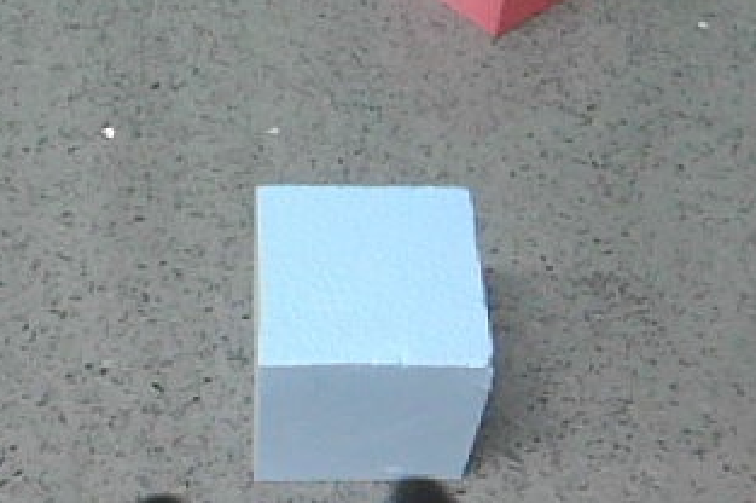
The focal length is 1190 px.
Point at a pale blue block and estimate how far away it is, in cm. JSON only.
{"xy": [370, 286], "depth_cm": 30.5}
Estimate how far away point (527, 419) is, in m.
0.352
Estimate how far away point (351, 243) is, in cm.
31.4
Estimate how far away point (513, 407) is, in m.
0.355
